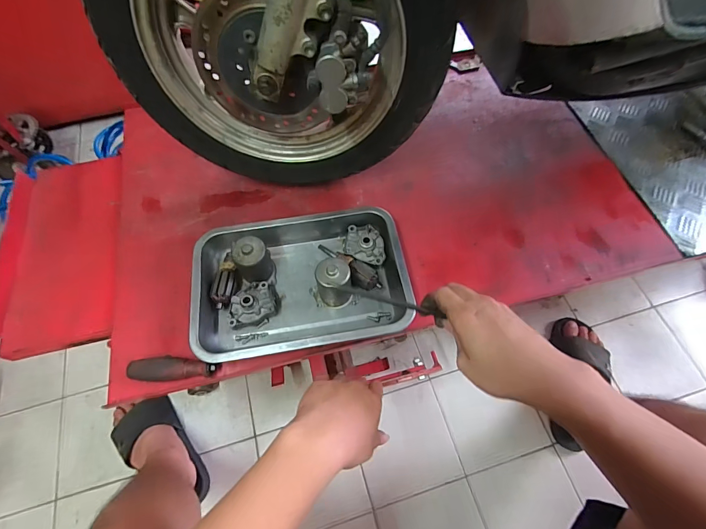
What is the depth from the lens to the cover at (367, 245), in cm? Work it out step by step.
Edges: (343, 245), (384, 245)
Real size parallel to the image plane ~ 6.5 cm
Size in pixels = 384 - 343 = 41 px
Focal length ~ 360 px
Depth = focal length * real size / size in pixels = 360 * 6.5 / 41 = 57.1 cm
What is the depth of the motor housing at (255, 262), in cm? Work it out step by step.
Edges: (252, 235), (252, 282)
Real size parallel to the image plane ~ 7.0 cm
Size in pixels = 282 - 235 = 47 px
Depth = focal length * real size / size in pixels = 360 * 7.0 / 47 = 53.6 cm
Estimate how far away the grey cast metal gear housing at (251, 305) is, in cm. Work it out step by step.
Edges: (229, 304), (280, 304)
Real size parallel to the image plane ~ 7.6 cm
Size in pixels = 280 - 229 = 51 px
Depth = focal length * real size / size in pixels = 360 * 7.6 / 51 = 53.6 cm
